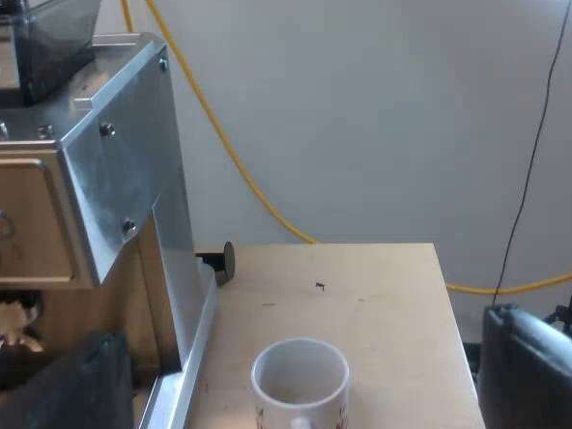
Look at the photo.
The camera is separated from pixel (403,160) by 121 cm.
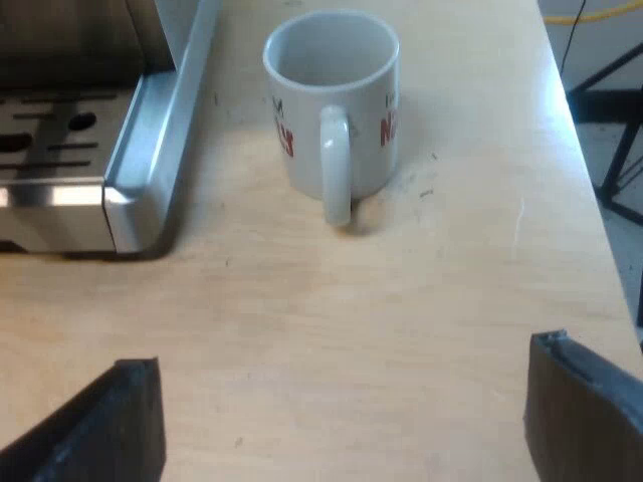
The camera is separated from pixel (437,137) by 44 cm.
